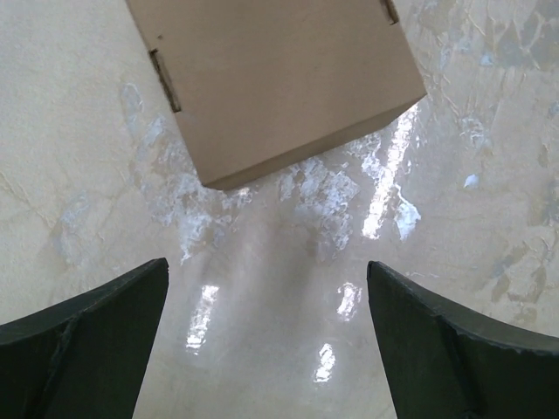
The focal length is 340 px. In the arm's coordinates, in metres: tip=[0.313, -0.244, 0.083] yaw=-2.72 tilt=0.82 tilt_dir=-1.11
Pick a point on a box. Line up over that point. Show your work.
Box: at (272, 82)
Going straight down, the gripper lands at: (275, 248)
Gap right in the image ≈ 0.002 m
Gap up in the image ≈ 0.083 m
Image right, in the arm's axes = (cos(yaw), sin(yaw)) = (cos(-2.72), sin(-2.72)) = (-0.912, -0.409)
Image up, in the arm's axes = (-sin(yaw), cos(yaw)) = (0.409, -0.912)
Move = gap right × image right + gap up × image up = 0.002 × (-0.912, -0.409) + 0.083 × (0.409, -0.912) = (0.032, -0.077) m
New position = tip + move = (0.313, -0.244) + (0.032, -0.077) = (0.345, -0.321) m
Distance to move = √(0.032² + (-0.077)²) = 0.083 m
Lined up before moving (within 0.02 m)? 0.083 ≥ 0.02, so no
